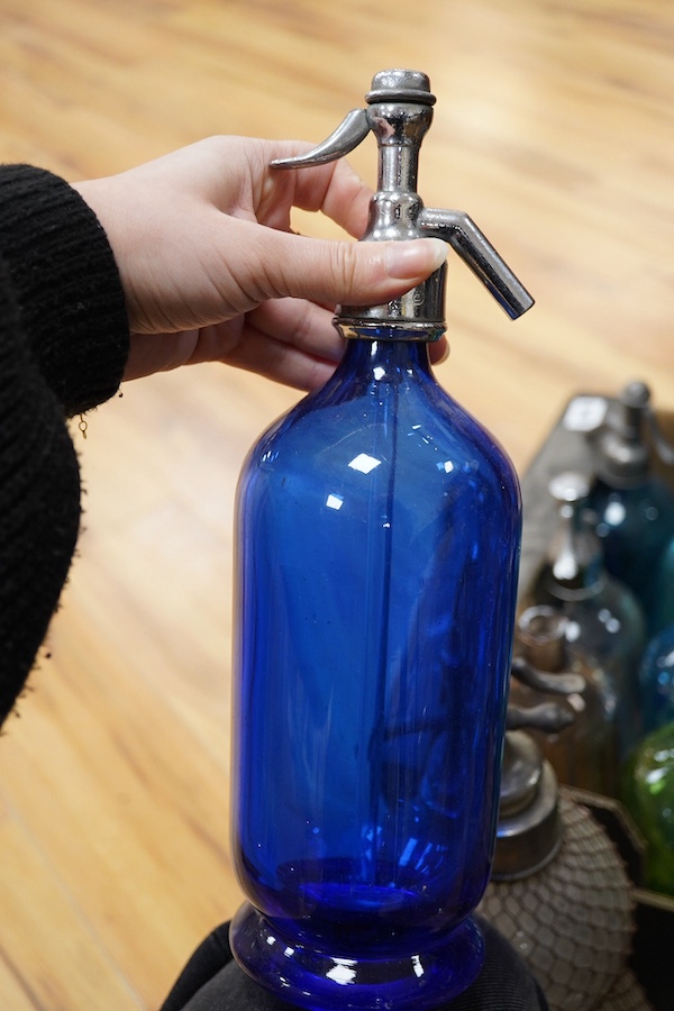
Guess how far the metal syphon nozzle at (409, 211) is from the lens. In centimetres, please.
64.8 centimetres
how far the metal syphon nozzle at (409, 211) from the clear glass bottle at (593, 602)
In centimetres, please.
47.2 centimetres
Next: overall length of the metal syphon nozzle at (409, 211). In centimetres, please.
9.9 centimetres
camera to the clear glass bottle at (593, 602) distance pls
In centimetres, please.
106.9 centimetres
